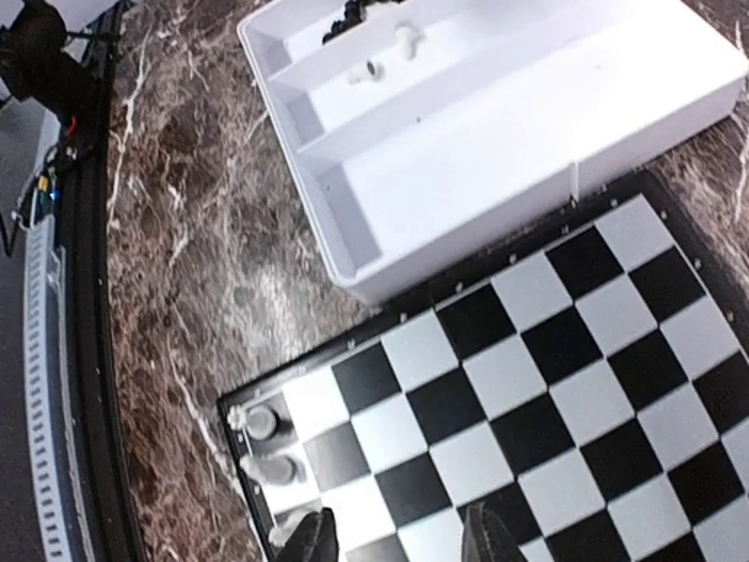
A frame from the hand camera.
Is the target, the white tray near (559,72), left or right of where the fingers are?
Answer:
Right
how far till the fingertips are even with the white tray near (559,72)
(in inches) Roughly is fine.
Answer:
11 inches
How far should the fingers shift up or down, in the wrist frame, to be in line with the white tray near (559,72)? (in inches) Roughly is fine.
Answer:
Up 3 inches
The gripper needs to line up with the checkered board near (581,392); what side-to-side move does that take? (in inches) Roughly is fine.
Answer:
Right 3 inches
